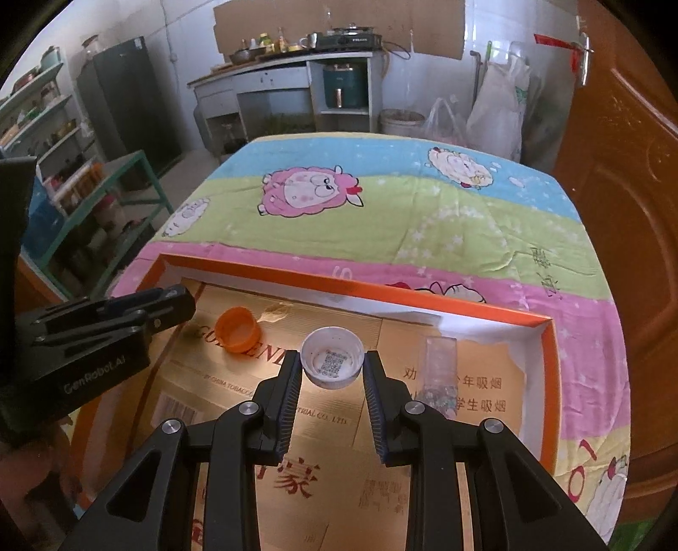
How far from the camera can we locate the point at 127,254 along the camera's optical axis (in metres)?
1.161

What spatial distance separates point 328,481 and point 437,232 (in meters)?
0.209

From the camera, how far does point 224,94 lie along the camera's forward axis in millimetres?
1192

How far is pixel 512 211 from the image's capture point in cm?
23.2

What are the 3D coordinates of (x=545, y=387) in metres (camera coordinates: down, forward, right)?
(0.057, 0.109, 0.124)

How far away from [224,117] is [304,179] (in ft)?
5.596

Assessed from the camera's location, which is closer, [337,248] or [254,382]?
[254,382]

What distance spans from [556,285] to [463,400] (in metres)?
0.148

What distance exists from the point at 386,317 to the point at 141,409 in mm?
191

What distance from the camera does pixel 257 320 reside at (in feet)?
0.582

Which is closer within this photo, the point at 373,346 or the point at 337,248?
the point at 373,346

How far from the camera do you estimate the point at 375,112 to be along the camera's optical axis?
1225 mm

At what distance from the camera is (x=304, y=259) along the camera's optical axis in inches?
8.31

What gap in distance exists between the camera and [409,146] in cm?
32.3

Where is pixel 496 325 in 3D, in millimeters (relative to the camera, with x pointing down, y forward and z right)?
(22, 139, 100)

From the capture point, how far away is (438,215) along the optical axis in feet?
0.752

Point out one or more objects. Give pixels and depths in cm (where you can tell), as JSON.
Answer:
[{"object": "clear small plastic container", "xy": [440, 373]}, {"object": "white bottle cap", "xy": [332, 358], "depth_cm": 12.5}]

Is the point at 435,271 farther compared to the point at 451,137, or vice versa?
the point at 451,137
